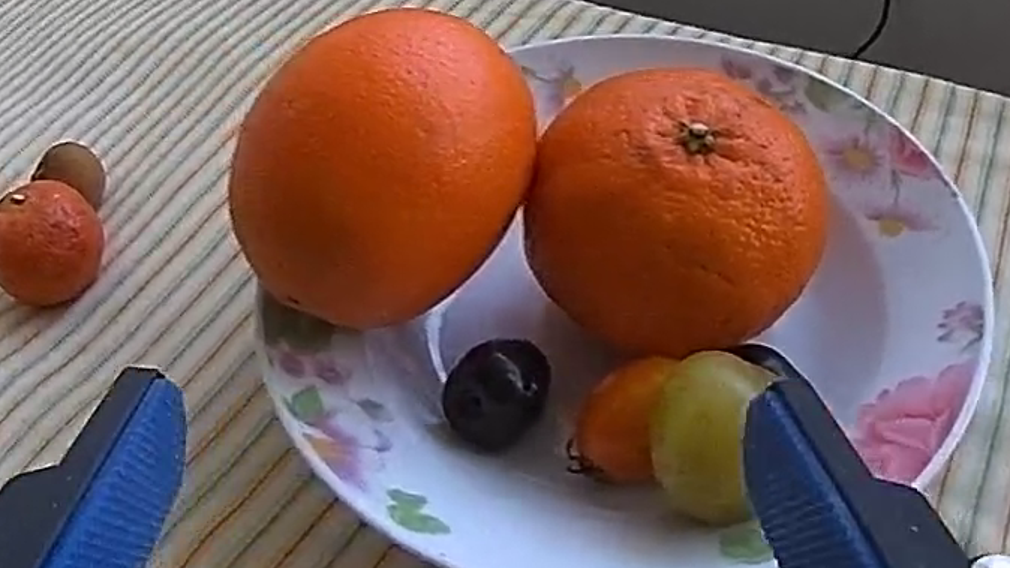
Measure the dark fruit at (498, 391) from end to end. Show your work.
Real size ≈ 2.7 cm
Opposite edges: (453, 433), (542, 352)
Size in the image = √((542 − 453)² + (433 − 352)²) = 120 px
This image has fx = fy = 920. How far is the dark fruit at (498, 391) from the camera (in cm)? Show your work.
Depth = focal length × real size ÷ size in the image = 920 × 2.7 ÷ 120 = 20.7 cm
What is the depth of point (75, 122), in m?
0.340
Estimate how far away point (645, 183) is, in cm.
19.3
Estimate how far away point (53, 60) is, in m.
0.376
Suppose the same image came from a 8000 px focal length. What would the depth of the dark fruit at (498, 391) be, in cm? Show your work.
Depth = focal length × real size ÷ size in the image = 8000 × 2.7 ÷ 120 = 180.0 cm
